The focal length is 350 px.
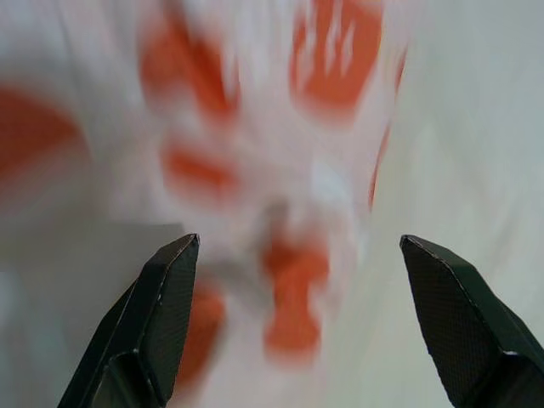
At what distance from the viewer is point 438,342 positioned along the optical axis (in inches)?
3.41

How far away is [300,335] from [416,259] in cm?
7.0

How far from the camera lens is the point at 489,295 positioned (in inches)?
2.97

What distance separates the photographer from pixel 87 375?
0.202 ft

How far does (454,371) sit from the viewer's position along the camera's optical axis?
0.259 feet

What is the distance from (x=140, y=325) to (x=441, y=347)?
71 millimetres

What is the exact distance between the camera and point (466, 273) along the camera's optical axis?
0.267ft

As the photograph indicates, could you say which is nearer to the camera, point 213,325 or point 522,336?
point 522,336

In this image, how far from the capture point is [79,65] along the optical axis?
3.87 inches

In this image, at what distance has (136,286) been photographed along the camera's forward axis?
0.08 metres

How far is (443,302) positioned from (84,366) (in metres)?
0.08

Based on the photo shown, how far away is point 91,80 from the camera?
10.1cm

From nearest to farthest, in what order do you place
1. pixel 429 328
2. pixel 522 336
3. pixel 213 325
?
pixel 522 336 → pixel 429 328 → pixel 213 325

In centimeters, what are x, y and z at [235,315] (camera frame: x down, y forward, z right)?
(4.5, 13.4, -1.5)

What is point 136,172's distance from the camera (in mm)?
110

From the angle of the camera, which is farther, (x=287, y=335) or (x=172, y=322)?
(x=287, y=335)

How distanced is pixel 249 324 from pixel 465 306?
8.6cm

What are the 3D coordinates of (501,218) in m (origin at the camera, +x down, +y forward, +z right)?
(0.015, 0.279, 0.187)

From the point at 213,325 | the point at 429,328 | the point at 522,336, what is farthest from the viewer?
the point at 213,325

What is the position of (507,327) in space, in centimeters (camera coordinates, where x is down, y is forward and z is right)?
(2.5, 6.8, 4.6)

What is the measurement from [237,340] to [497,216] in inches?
9.69

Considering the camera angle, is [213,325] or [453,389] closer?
[453,389]
